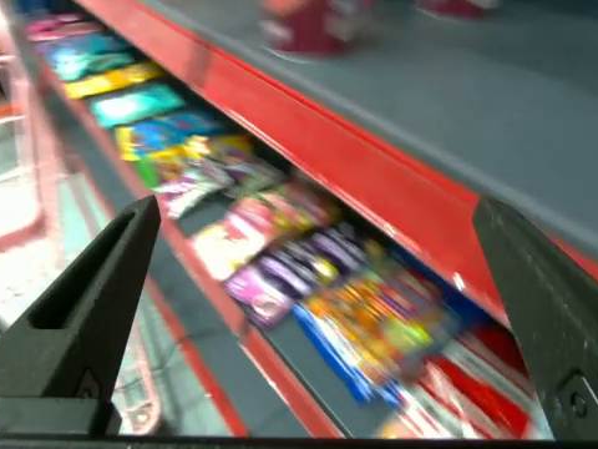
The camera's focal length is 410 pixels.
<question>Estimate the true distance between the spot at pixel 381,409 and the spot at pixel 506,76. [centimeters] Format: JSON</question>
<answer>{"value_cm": 40.9}</answer>
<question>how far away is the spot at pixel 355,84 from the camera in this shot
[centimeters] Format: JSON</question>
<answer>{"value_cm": 26.3}</answer>
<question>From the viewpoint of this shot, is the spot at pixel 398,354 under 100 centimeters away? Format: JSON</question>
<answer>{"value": true}</answer>
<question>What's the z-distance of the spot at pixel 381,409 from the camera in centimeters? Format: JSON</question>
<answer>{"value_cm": 51.8}</answer>
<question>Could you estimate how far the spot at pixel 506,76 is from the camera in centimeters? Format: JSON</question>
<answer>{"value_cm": 28.1}</answer>
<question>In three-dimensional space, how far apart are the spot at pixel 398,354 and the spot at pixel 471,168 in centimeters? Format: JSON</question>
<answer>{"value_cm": 40.3}</answer>
